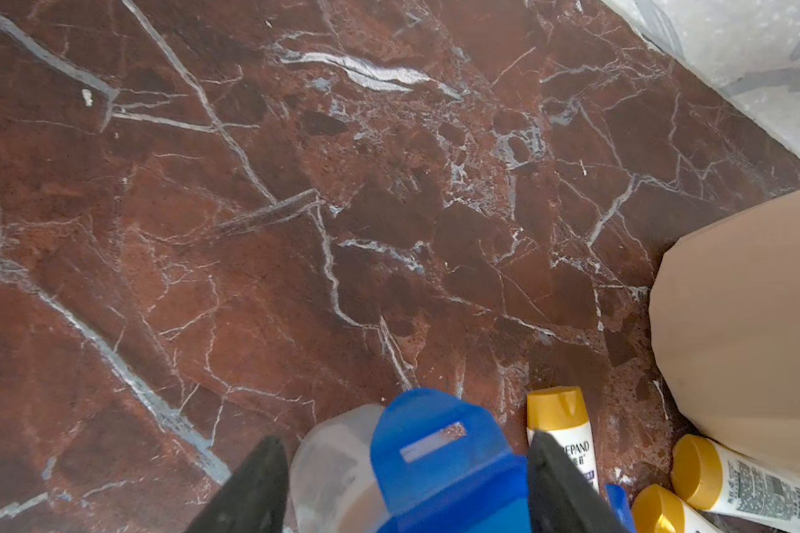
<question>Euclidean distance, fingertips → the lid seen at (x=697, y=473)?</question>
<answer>11.5 in.</answer>
